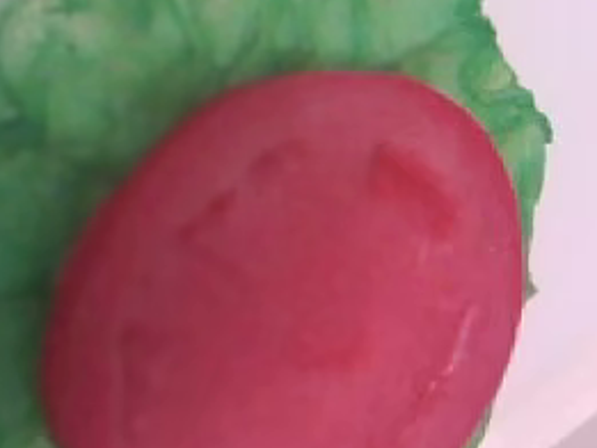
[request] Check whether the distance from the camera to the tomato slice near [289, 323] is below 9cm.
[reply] Nope.
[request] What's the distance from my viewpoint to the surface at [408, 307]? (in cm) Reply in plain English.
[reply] That's 17.3cm.
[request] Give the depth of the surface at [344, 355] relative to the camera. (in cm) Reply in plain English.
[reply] 16.9cm.
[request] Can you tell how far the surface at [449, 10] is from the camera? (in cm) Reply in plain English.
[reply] Somewhere near 17.7cm.
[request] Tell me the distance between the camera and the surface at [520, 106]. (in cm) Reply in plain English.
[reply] The depth is 19.0cm.
